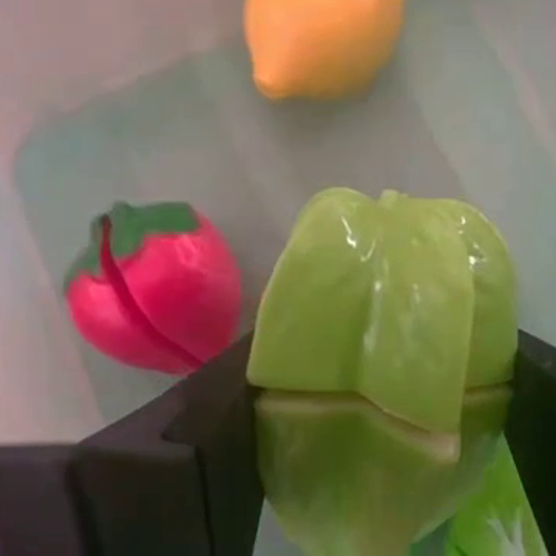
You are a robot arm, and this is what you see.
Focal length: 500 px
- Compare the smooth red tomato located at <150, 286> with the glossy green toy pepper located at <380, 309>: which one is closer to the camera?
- the glossy green toy pepper
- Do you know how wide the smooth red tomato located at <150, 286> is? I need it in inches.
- approximately 1.7 in
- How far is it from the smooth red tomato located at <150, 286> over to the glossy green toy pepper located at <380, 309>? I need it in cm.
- approximately 6.6 cm
